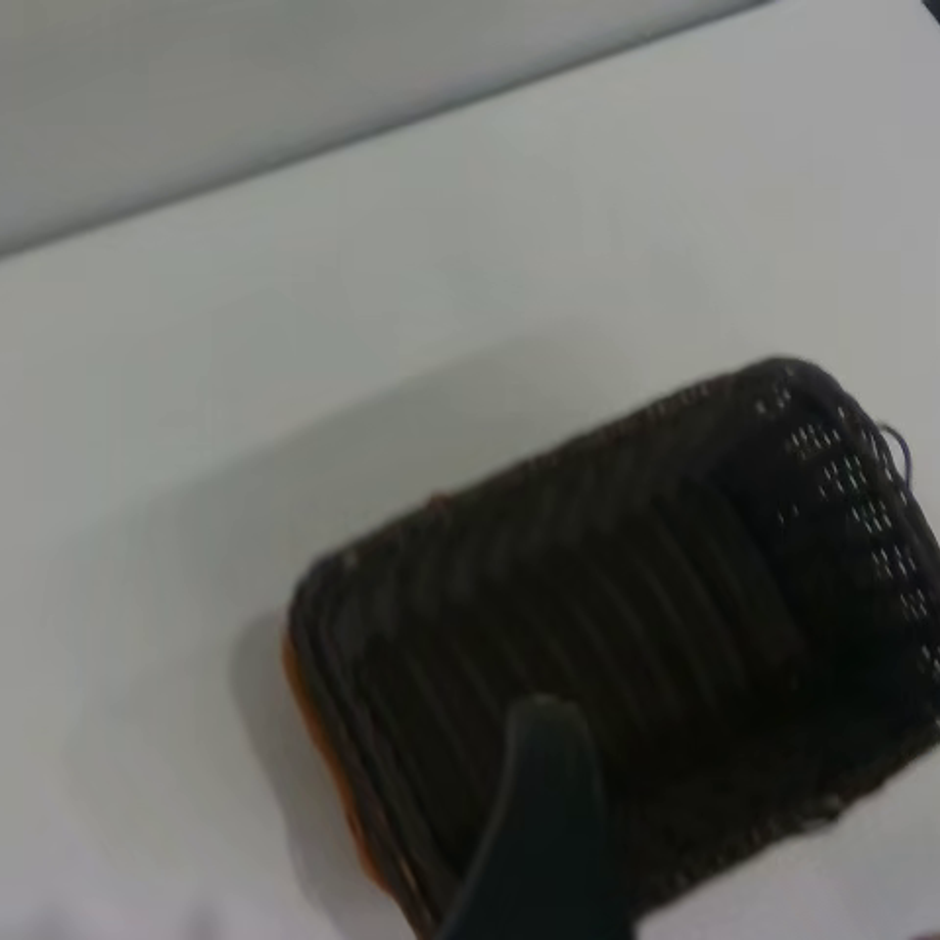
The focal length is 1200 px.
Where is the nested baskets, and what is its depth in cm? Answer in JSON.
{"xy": [655, 627], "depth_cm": 63.6}
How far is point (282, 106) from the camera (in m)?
0.725
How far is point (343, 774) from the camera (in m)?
0.522
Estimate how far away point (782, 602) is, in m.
0.652
